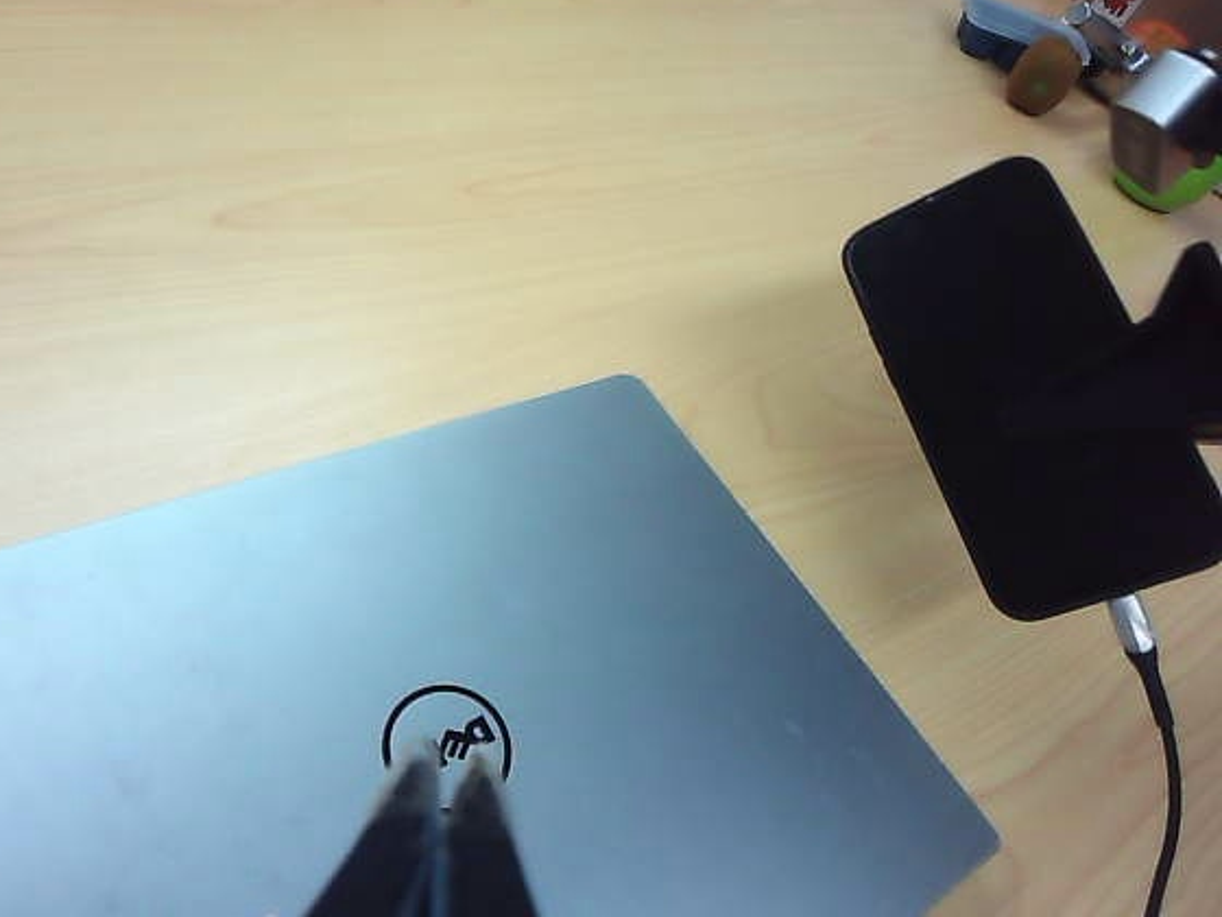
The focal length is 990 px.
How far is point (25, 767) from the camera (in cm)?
26.2
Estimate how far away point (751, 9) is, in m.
0.818
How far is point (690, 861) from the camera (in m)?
0.301
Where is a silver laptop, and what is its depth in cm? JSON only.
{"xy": [142, 715], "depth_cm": 28.0}
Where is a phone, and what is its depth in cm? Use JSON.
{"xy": [983, 284], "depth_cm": 37.4}
